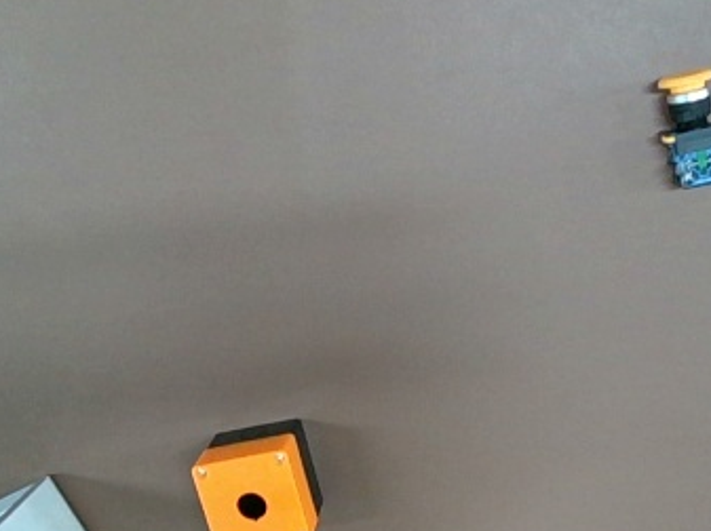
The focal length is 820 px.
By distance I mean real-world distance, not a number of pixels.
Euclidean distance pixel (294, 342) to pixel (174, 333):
9.2 cm.
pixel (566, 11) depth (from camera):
56.6 cm.
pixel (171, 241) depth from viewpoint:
63.2 cm.
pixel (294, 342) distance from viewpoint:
63.6 cm.
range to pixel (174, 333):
64.7 cm.
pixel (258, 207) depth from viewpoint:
61.9 cm.
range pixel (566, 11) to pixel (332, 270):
25.0 cm.
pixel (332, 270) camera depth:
62.2 cm.
